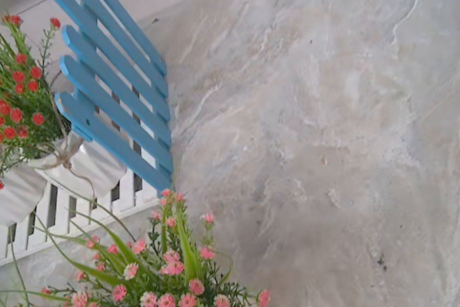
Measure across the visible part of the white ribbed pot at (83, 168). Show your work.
Actual size ≈ 7.2 cm
Edge pixels: (55, 148), (110, 189)
Size in the image = sqrt((110 - 55)^2 + (189 - 148)^2) = 69 px
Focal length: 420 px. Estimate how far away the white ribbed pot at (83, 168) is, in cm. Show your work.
Depth = focal length * actual size / size in the image = 420 * 7.2 / 69 = 43.8 cm
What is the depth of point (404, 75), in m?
0.428
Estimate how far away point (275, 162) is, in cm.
44.5
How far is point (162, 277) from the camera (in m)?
0.269
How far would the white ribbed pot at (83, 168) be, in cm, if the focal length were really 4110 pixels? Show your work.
Depth = focal length * actual size / size in the image = 4110 * 7.2 / 69 = 428.9 cm
